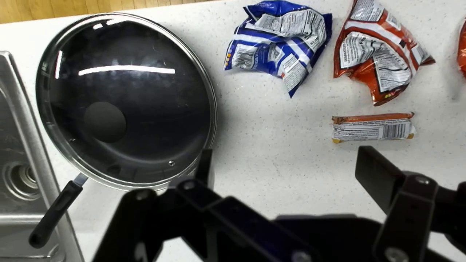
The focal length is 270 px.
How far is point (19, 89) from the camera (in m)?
0.48
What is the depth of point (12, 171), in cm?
54.1
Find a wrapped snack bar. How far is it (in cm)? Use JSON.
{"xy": [375, 127], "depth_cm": 41.9}
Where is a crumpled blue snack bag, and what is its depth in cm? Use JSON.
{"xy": [280, 43], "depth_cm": 38.1}
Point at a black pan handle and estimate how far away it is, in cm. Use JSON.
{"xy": [56, 214], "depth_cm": 46.6}
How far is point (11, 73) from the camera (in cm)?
47.3
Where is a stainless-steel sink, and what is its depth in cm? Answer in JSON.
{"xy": [32, 134], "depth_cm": 50.1}
